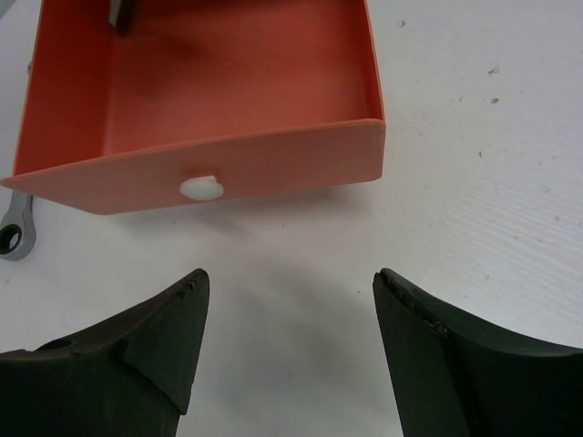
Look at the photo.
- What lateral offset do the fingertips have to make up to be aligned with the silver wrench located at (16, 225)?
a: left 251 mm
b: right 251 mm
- a
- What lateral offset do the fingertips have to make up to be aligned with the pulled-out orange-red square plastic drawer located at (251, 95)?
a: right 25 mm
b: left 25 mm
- b
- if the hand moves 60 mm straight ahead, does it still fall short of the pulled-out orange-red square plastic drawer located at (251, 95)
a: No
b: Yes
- b
